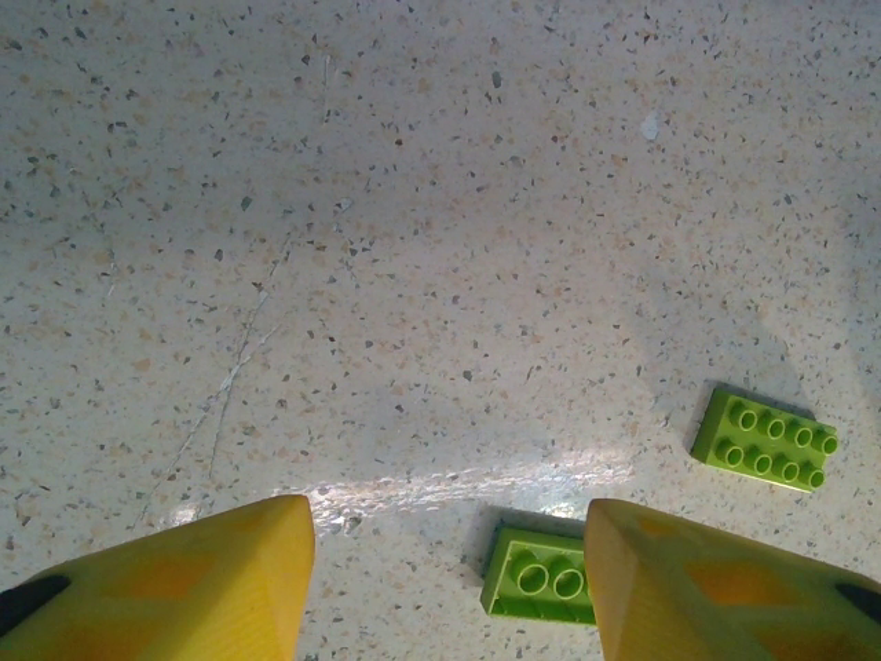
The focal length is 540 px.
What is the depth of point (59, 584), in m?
0.062
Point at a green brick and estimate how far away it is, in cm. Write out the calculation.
Location: (760, 441)
Endpoints: (754, 476), (778, 409)
Span in pixels = sqrt((778 - 754)^2 + (476 - 409)^2) = 71 px
Physical span: about 3.1 cm
Depth = focal length * physical span / span in pixels = 540 * 3.1 / 71 = 23.6 cm
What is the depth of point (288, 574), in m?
0.081
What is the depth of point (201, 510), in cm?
18.3
